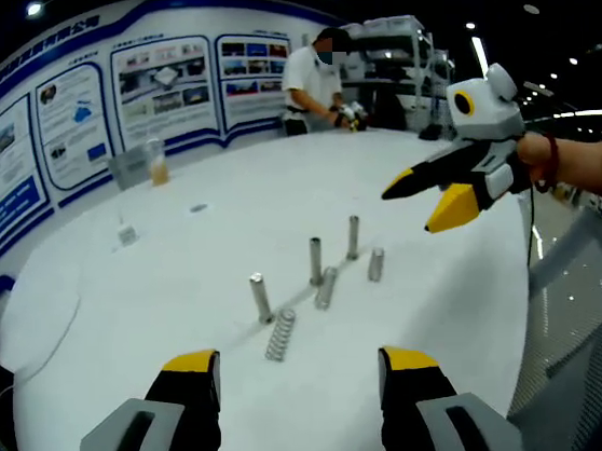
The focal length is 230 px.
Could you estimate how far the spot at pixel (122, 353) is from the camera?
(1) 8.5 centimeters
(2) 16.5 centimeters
(2) 16.5 centimeters
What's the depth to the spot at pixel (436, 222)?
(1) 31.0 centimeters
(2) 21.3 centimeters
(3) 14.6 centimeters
(3) 14.6 centimeters
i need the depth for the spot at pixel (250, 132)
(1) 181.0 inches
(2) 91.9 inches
(2) 91.9 inches
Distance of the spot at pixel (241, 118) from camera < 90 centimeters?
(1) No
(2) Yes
(1) No
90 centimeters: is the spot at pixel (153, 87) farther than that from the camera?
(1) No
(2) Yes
(2) Yes
